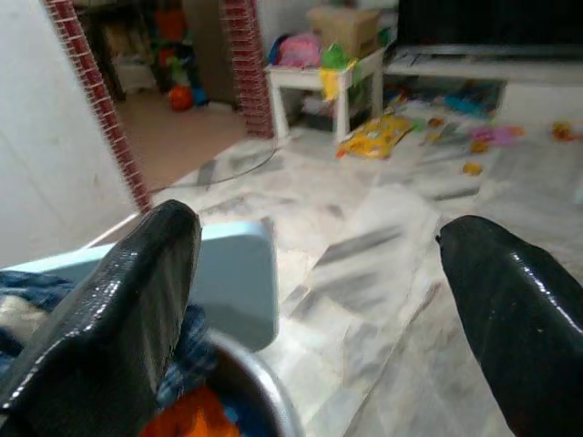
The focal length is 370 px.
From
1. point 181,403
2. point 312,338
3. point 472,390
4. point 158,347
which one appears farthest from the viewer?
point 312,338

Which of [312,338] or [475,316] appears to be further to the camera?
[312,338]

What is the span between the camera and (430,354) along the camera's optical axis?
0.946m

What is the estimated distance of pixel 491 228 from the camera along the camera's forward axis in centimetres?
8.5

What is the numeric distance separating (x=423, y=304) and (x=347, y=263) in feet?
0.892

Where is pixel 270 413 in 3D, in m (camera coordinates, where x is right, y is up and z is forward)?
(-0.018, -0.170, 0.318)

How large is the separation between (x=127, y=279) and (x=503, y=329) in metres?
0.073

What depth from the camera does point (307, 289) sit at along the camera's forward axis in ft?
3.810

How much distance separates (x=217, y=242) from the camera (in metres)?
0.418

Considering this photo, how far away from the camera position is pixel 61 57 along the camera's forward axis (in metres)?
1.113

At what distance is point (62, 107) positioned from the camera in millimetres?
1148

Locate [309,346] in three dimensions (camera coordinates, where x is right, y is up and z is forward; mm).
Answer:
(49, -356, 1006)

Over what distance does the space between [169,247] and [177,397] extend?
25.8cm

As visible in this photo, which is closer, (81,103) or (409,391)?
(409,391)

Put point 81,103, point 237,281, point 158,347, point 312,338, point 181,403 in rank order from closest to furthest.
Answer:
1. point 158,347
2. point 181,403
3. point 237,281
4. point 312,338
5. point 81,103

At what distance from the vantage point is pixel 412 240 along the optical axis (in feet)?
4.189

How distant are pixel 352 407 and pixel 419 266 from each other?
0.503 metres

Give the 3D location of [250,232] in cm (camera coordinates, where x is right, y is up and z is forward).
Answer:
(-4.7, -1.9, 42.1)

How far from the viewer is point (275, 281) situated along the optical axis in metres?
0.445

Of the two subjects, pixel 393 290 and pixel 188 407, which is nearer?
pixel 188 407

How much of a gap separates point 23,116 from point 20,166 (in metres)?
0.144

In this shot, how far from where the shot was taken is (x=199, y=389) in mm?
331

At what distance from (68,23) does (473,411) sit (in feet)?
4.950
